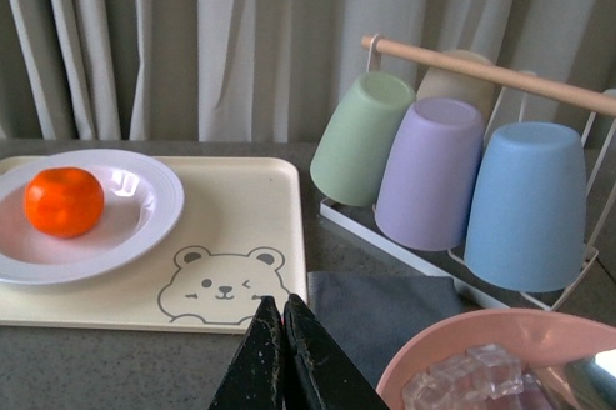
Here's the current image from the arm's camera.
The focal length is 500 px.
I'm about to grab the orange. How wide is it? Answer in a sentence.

It measures about 2.8 inches.

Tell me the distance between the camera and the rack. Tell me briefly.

Around 15.3 inches.

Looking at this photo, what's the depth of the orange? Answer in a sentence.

It's roughly 18.2 inches from the lens.

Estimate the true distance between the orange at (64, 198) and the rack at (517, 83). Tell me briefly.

Straight line: 15.7 inches.

